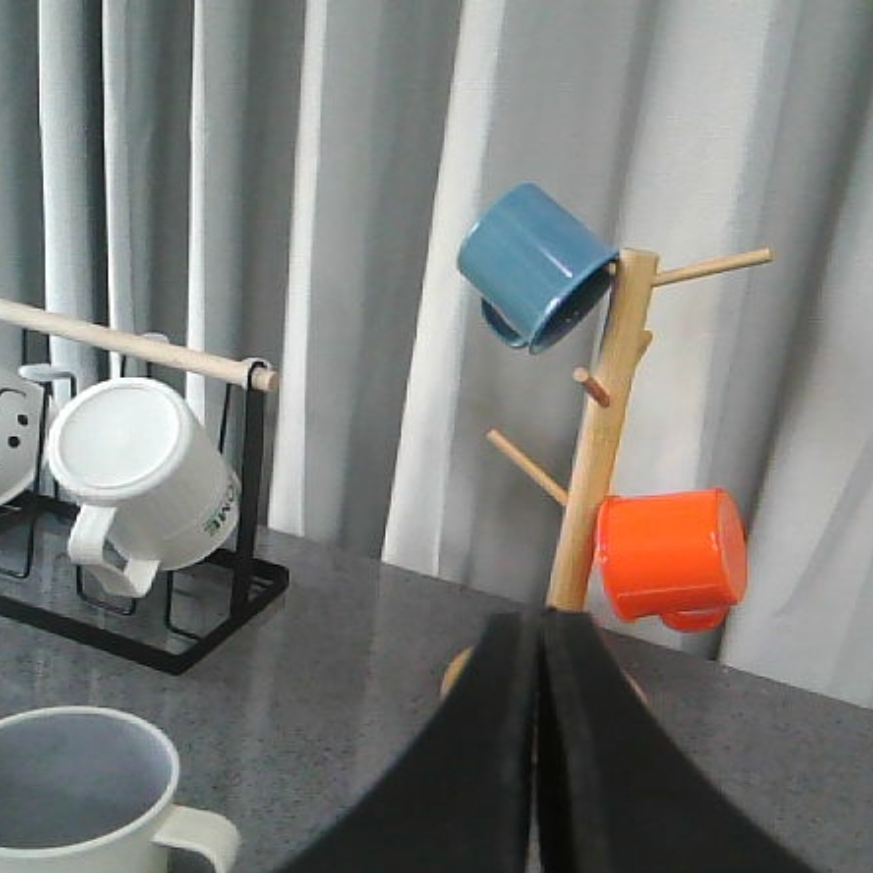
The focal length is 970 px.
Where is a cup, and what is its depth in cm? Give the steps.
Pixel: (537, 270)
Opposite edges: (475, 227), (585, 316)
Apparent size = √((585 − 475)² + (316 − 227)²) = 141 px
True size ≈ 8.1 cm
Depth = focal length × true size / apparent size = 970 × 8.1 / 141 = 55.7 cm
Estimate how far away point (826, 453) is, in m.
0.634
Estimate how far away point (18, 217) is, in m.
0.787
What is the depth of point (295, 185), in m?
0.686
